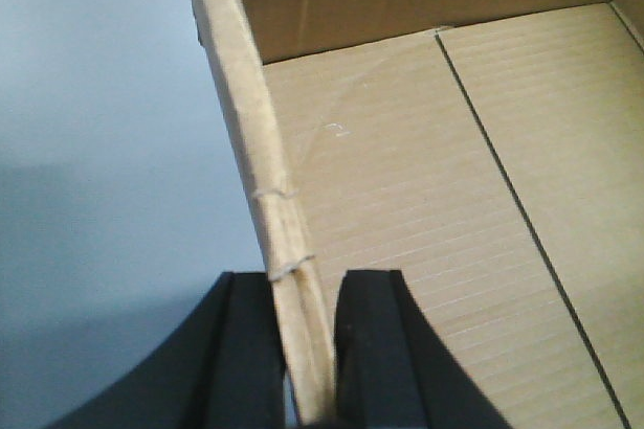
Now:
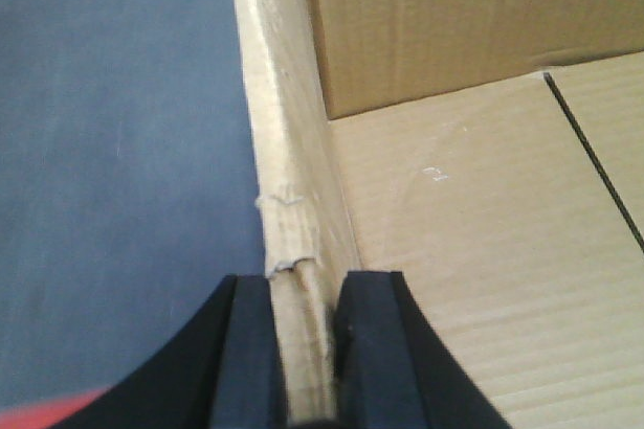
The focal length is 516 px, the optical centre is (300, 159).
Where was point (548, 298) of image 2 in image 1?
[436, 244]
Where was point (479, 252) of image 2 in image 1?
[378, 204]
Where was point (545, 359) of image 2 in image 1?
[434, 298]
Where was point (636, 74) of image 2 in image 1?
[512, 38]
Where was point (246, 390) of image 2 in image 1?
on the gripper
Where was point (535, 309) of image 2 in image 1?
[426, 254]
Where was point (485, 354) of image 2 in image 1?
hidden
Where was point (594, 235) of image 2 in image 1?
[475, 186]
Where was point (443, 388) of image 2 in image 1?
on the gripper
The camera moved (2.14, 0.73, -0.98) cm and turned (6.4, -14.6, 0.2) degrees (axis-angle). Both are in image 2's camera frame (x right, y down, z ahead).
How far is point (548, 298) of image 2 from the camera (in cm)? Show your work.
In image 1: (436, 244)
Lens distortion: small
With the camera's turn undone = (436, 244) rotated by (-6.4, 14.6, -0.2) degrees = (597, 317)
Parallax in x = 597 - 548 = 49 px
Pixels from centre = 597 - 300 = 297 px
Depth = (focal length * move right - pixels from centre * move ahead) / parallax = (516 * 2.14 - 297 * (-0.98)) / 49 = (1104.24 - (-291.06)) / 49 = 1395.3 / 49 = 28.5 cm
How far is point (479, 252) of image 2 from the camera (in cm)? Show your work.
In image 1: (378, 204)
Lens distortion: small
With the camera's turn undone = (378, 204) rotated by (-6.4, 14.6, -0.2) degrees = (524, 268)
Parallax in x = 524 - 479 = 45 px
Pixels from centre = 524 - 300 = 224 px
Depth = (focal length * move right - pixels from centre * move ahead) / parallax = (516 * 2.14 - 224 * (-0.98)) / 45 = (1104.24 - (-219.52)) / 45 = 1323.76 / 45 = 29.4 cm
